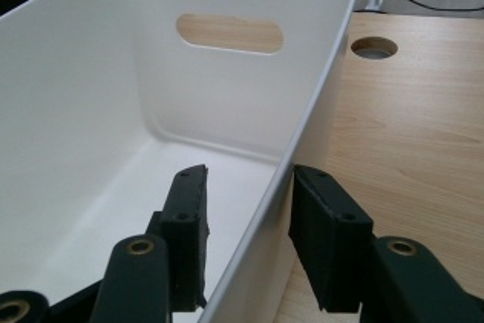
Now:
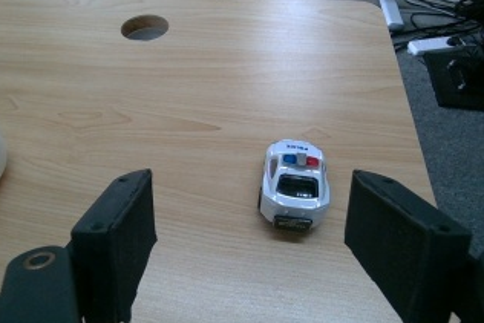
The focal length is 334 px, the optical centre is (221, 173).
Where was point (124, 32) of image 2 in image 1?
[353, 51]
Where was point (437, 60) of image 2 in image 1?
out of view
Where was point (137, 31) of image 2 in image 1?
[361, 50]
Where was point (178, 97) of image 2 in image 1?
[427, 110]
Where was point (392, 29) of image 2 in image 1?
out of view
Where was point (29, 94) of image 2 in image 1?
hidden
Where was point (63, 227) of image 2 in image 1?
hidden
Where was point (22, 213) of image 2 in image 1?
hidden
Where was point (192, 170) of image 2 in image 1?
[461, 176]
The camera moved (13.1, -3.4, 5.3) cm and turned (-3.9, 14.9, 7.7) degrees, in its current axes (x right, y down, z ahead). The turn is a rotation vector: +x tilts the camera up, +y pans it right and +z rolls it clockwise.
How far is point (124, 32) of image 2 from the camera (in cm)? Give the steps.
In image 1: (353, 51)
Lens distortion: small
Corrected for the turn = (353, 51) rotated by (3.9, -14.9, -7.7) degrees = (244, 22)
Disparity in x = 244 - 124 = 120 px
Pixels from centre = 244 - 221 = 23 px
Depth = (focal length · move right - pixels from centre · move ahead) / disparity = (334 · 13.1 - 23 · 5.3) / 120 = (4375.4 - 121.9) / 120 = 4253.5 / 120 = 35.4 cm
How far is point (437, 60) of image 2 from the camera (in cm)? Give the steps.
In image 1: out of view, so can't triangulate
Estimated depth ≈ 129.1 cm
